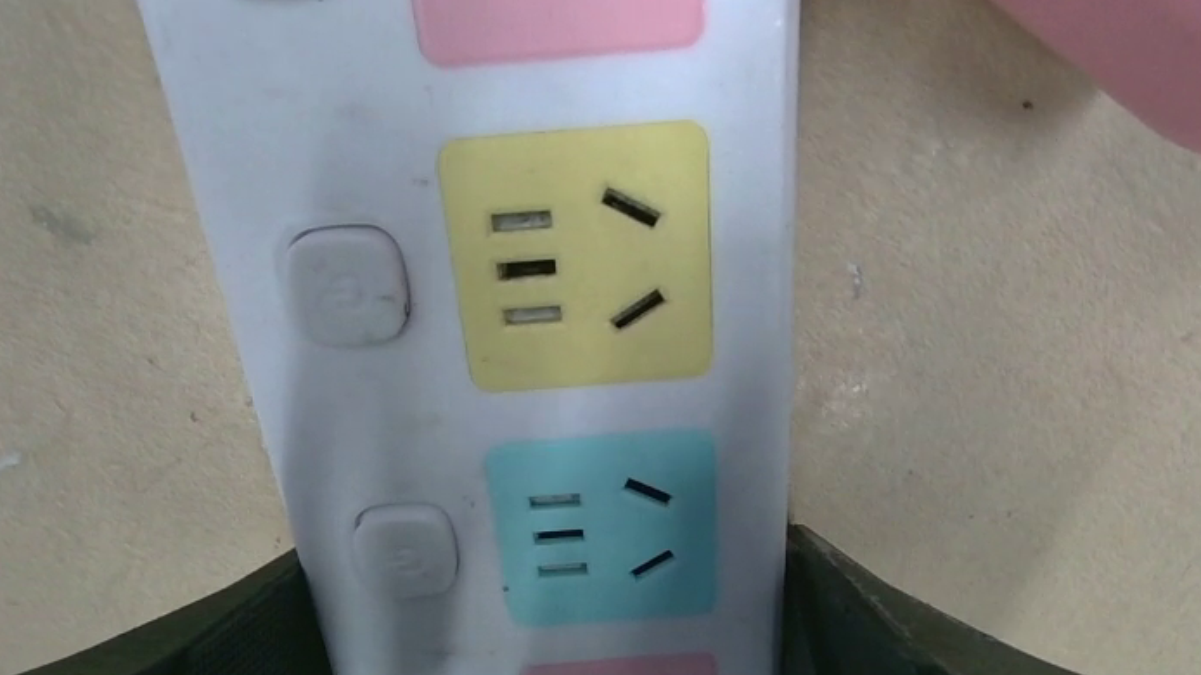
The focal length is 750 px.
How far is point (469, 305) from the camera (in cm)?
9.1
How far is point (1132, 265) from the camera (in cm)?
12.8
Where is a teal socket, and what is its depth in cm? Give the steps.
Pixel: (603, 521)
Edges: (498, 537), (715, 520)
Size in pixels = sqrt((715 - 498)^2 + (537 - 520)^2) = 218 px
Real size: about 3.0 cm
Depth = focal length * real size / size in pixels = 750 * 3.0 / 218 = 10.3 cm
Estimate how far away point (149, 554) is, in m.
0.155
